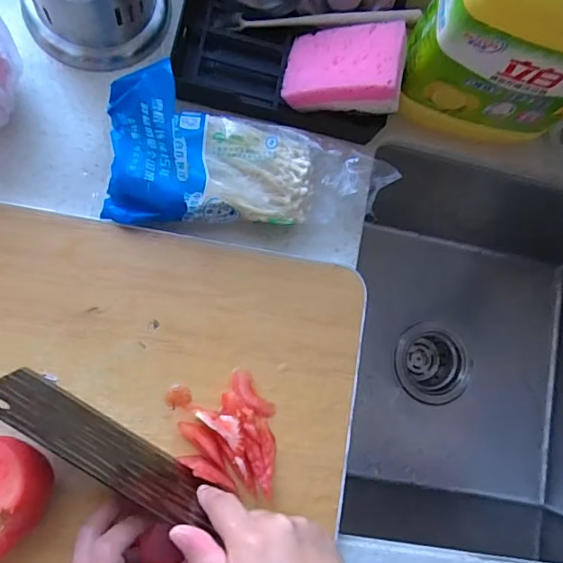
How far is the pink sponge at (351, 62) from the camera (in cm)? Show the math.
Edges: (285, 67), (404, 67)
Real size ≈ 9.5 cm
Size in the image = 404 − 285 = 119 px
Focal length ≈ 510 px
Distance = focal length × real size / size in the image = 510 × 9.5 / 119 = 40.7 cm
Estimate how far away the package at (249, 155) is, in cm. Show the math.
Edges: (109, 172), (399, 172)
Real size ≈ 22.7 cm
Size in the image = 399 − 109 = 290 px
Distance = focal length × real size / size in the image = 510 × 22.7 / 290 = 39.9 cm
